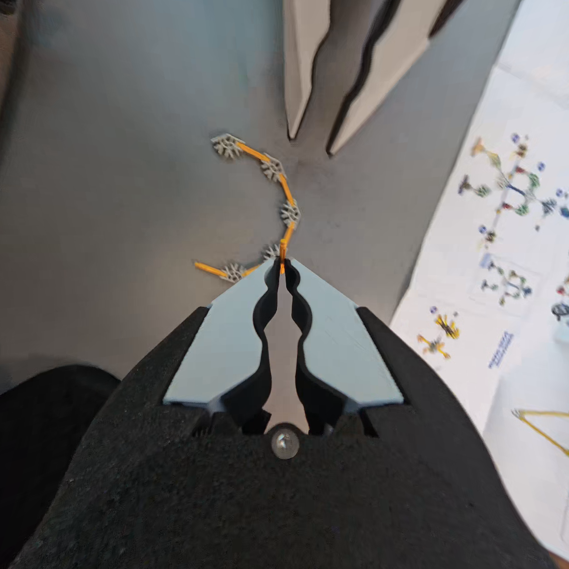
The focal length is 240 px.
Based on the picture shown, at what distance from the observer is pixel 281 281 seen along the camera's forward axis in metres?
0.204

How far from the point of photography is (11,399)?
0.174 metres

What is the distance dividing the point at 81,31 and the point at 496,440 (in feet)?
1.579

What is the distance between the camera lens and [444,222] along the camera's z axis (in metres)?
0.217

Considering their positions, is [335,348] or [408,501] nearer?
[408,501]

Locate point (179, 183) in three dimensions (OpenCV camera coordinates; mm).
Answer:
(-76, -73, 179)

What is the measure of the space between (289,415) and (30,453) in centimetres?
19.7

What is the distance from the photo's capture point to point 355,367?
0.073m

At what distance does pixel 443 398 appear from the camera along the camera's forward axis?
0.065m

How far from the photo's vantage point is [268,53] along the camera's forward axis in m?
0.172

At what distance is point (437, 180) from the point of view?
209 mm

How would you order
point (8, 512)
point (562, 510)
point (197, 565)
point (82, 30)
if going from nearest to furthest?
point (197, 565) → point (82, 30) → point (8, 512) → point (562, 510)

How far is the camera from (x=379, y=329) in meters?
0.086

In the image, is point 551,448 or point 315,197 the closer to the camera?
point 315,197

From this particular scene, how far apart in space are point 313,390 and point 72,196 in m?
0.204

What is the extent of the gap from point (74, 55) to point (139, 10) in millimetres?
49

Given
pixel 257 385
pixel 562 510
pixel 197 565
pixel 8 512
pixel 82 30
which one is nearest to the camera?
pixel 197 565

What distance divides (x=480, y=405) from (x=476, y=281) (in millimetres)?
135

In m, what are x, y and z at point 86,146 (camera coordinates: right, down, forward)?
(-0.132, -0.092, 0.165)

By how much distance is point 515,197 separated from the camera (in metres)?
0.223

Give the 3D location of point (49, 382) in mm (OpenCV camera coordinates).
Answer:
(-170, 72, 178)

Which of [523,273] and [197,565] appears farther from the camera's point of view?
[523,273]
